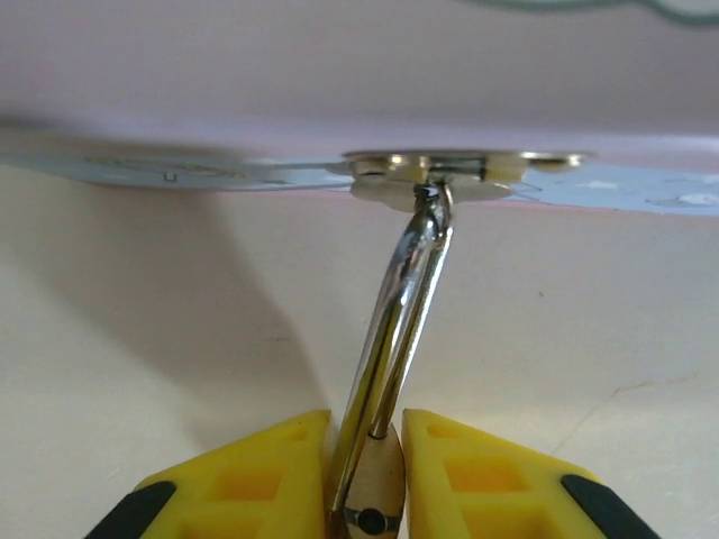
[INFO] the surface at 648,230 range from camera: 4.1 in
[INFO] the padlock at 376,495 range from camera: 3.1 in
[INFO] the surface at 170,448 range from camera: 4.4 in
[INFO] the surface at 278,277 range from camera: 4.3 in
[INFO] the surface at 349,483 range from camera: 3.1 in
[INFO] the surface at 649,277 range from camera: 4.1 in
